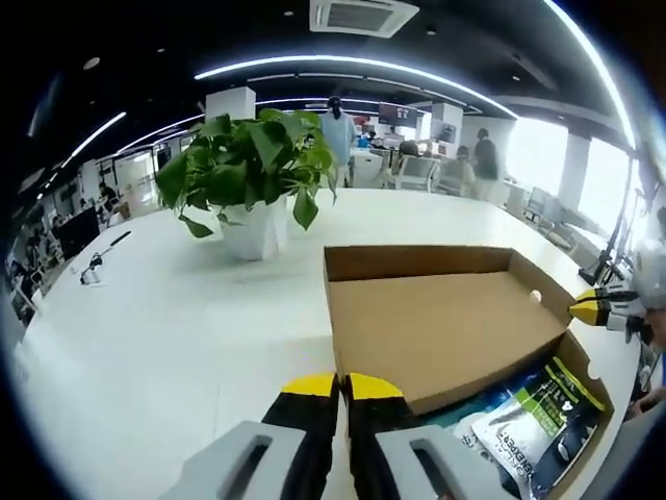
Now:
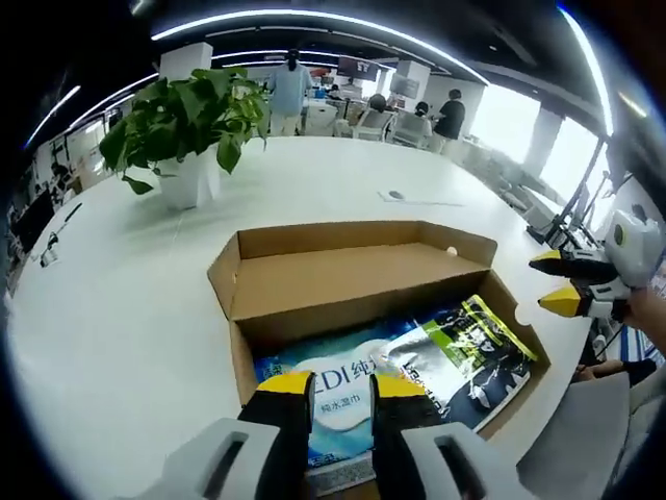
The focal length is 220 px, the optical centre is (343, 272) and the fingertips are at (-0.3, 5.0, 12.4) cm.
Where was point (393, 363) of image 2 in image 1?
[492, 432]
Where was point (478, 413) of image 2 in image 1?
[560, 466]
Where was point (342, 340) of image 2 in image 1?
[445, 416]
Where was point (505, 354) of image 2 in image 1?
[580, 410]
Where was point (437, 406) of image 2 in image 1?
[528, 467]
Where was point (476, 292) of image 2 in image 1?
[555, 353]
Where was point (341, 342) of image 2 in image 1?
[444, 418]
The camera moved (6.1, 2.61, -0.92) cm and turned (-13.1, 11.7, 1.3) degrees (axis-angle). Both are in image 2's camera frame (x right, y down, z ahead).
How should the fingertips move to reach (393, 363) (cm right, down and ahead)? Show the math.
Same point in image 1: (492, 432)
Lens distortion: too large to triangulate
Depth by eye: about 18.7 cm
Right of the camera: about 4.7 cm
Down from the camera: about 8.4 cm
Offset = (right, down, depth) - fingertips = (4.7, 8.4, 18.7) - (-0.3, 5.0, 12.4) = (5.0, 3.4, 6.3) cm
Between the fingers? no
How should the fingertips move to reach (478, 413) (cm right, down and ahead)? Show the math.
Same point in image 1: (560, 466)
Lens distortion: too large to triangulate
Depth by eye: about 13.4 cm
Right of the camera: about 11.7 cm
Down from the camera: about 12.2 cm
Offset = (right, down, depth) - fingertips = (11.7, 12.2, 13.4) - (-0.3, 5.0, 12.4) = (12.0, 7.2, 1.0) cm
Between the fingers? no
